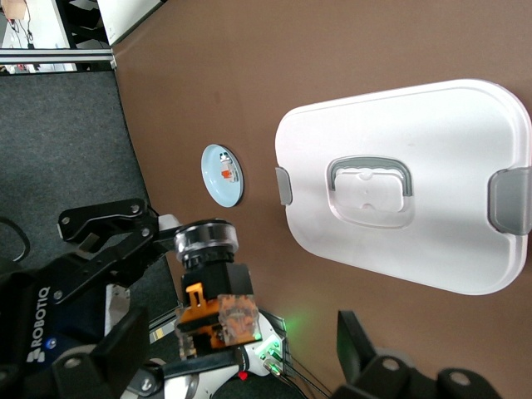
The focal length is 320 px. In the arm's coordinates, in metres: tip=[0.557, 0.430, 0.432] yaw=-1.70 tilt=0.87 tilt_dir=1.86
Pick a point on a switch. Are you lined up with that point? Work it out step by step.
Switch: at (217, 292)
Going straight down, the gripper lands at: (450, 180)
Error right in the image ≈ -0.050 m
Error up in the image ≈ -0.024 m
Image right, in the arm's axes = (cos(yaw), sin(yaw)) = (cos(-1.70), sin(-1.70)) = (-0.129, -0.992)
Image up, in the arm's axes = (-sin(yaw), cos(yaw)) = (0.992, -0.129)
Move = error right × image right + error up × image up = -0.050 × (-0.129, -0.992) + (-0.024) × (0.992, -0.129) = (-0.017, 0.053) m
New position = tip + move = (0.557, 0.430) + (-0.017, 0.053) = (0.540, 0.483) m
Distance to move = √((-0.017)² + 0.053²) = 0.056 m
Lined up (within 0.02 m)? 0.056 ≥ 0.02, so no
